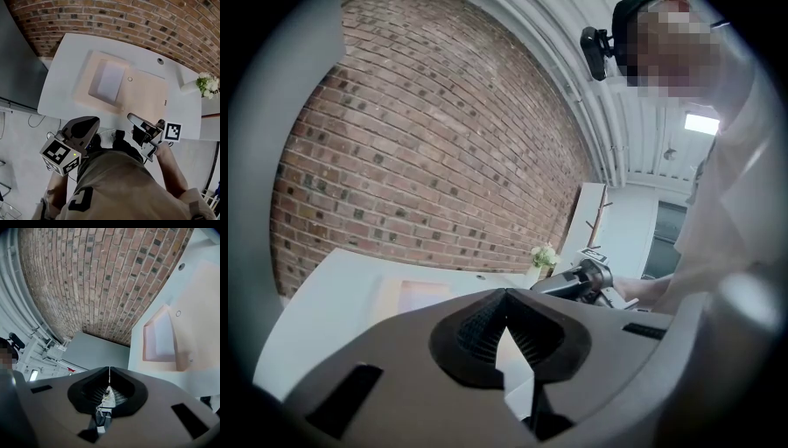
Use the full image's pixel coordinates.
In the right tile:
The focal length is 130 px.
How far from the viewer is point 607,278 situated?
0.18 m

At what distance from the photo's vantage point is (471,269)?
0.79 meters

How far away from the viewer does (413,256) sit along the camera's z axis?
55.0 cm

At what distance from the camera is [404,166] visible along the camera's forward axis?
0.44m

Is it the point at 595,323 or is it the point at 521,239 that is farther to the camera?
the point at 521,239

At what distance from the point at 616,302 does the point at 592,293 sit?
0.148ft

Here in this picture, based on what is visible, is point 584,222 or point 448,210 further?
point 584,222

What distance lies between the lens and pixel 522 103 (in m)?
0.72

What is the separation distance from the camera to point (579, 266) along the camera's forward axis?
0.22 metres

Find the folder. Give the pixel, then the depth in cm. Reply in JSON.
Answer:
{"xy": [416, 298], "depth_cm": 35.8}

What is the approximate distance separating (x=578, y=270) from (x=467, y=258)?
0.66 m

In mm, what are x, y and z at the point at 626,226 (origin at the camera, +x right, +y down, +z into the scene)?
(2147, 39, 1870)

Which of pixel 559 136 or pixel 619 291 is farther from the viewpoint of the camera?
pixel 559 136

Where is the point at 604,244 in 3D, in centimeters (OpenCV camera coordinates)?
(177.9, 37.1, 204.1)

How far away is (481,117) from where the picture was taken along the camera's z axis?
588 mm

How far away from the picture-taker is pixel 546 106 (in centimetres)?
87.2

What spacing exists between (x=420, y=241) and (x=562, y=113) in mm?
1609

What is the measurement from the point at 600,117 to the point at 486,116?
1332 millimetres
